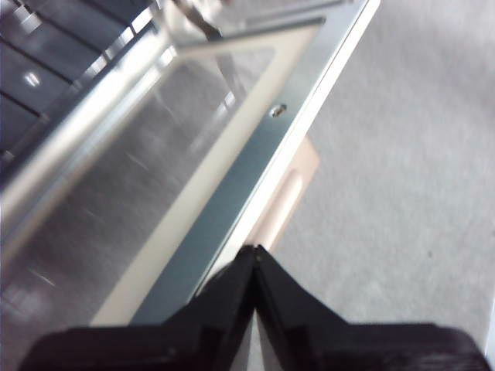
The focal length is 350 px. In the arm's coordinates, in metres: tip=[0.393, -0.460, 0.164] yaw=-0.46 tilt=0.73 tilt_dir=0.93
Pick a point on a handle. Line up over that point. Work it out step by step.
Handle: pixel (286, 205)
Going straight down, the gripper lands at: (224, 296)
Gap right in the picture ~ 0.017 m
Gap up in the picture ~ 0.029 m
Picture right, in the arm's axes = (cos(yaw), sin(yaw)) = (cos(-0.46), sin(-0.46)) = (0.896, -0.444)
Picture up, in the arm's axes = (-sin(yaw), cos(yaw)) = (0.444, 0.896)
Move = gap right * picture right + gap up * picture up = 0.017 * (0.896, -0.444) + 0.029 * (0.444, 0.896) = (0.028, 0.018) m
New position = tip + move = (0.393, -0.460) + (0.028, 0.018) = (0.421, -0.442) m
Length of the move = sqrt(0.028**2 + 0.018**2) = 0.033 m
Lined up already (within 0.02 m)? 0.033 >= 0.02, so no
